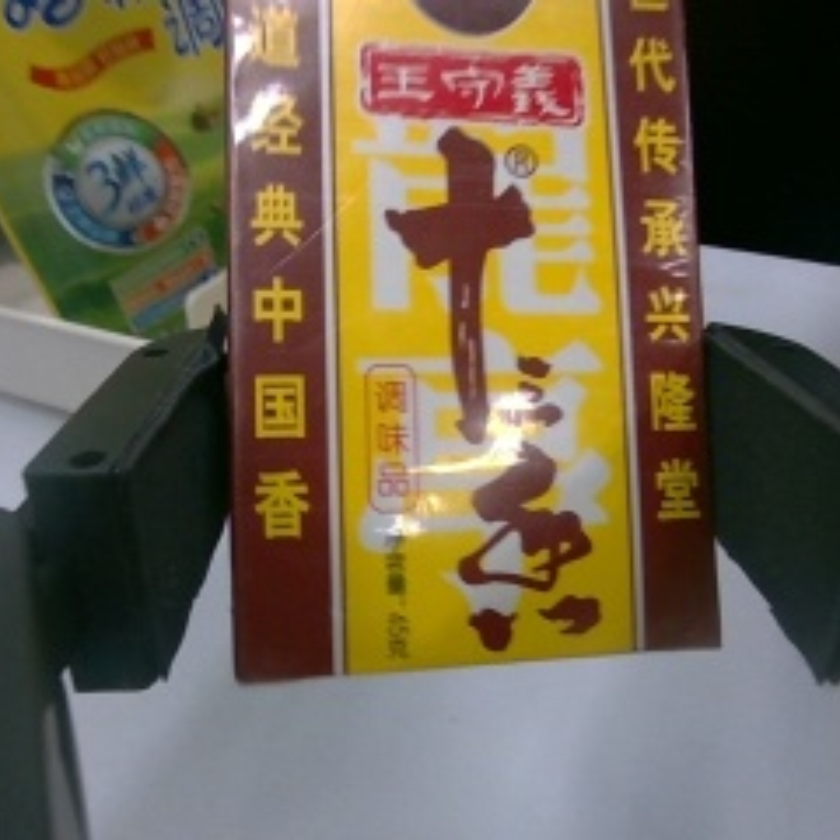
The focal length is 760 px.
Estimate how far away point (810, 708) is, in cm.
17.7
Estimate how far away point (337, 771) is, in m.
0.169
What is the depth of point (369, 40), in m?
0.099
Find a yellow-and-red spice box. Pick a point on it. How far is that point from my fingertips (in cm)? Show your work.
Where the fingertips would meet: at (449, 387), depth ≈ 10.8 cm
Yellow-and-red spice box: at (470, 481), depth ≈ 9.4 cm
Forward = object depth - fingertip depth = 9.4 - 10.8 = -1.4 cm
Right of the fingertips ≈ 0.2 cm
Down from the fingertips ≈ 1.2 cm
Total distance = sqrt(forward^2 + right^2 + down^2) = sqrt((-1.4)^2 + 0.2^2 + 1.2^2) = 1.9 cm
